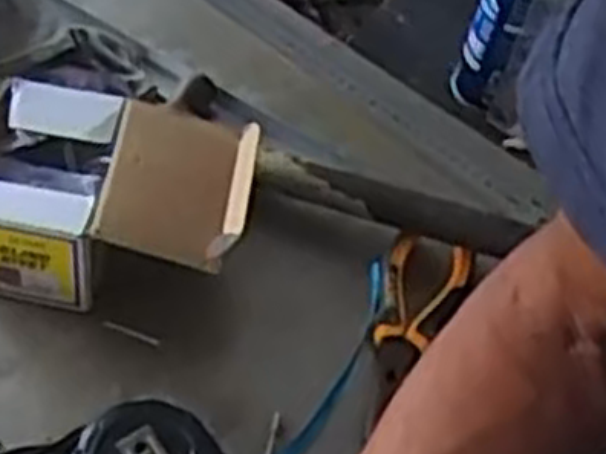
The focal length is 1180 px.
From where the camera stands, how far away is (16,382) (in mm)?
685

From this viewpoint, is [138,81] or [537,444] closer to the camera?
[537,444]

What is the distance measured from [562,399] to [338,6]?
1.531m

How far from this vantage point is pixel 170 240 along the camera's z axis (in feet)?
2.198

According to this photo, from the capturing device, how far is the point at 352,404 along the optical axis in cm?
69.8

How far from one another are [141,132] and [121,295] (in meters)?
0.103

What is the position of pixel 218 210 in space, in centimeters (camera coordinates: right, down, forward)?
(-5.1, -1.0, 69.3)

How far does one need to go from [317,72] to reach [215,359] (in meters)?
0.271

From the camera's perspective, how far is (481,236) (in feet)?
2.491

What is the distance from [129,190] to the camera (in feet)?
2.232

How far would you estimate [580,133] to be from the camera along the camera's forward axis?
39.3cm

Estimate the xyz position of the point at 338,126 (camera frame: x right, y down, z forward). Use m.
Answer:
(0.024, -0.071, 0.845)

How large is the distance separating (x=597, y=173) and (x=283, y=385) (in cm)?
35.1

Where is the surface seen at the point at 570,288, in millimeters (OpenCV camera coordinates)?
(100, 23, 473)

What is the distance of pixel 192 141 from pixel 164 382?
0.148 m

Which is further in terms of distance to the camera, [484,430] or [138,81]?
[138,81]

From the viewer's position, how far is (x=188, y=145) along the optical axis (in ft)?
2.356

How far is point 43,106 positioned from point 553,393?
36.4 centimetres

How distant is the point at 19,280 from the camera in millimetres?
708

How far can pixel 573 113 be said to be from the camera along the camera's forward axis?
393mm
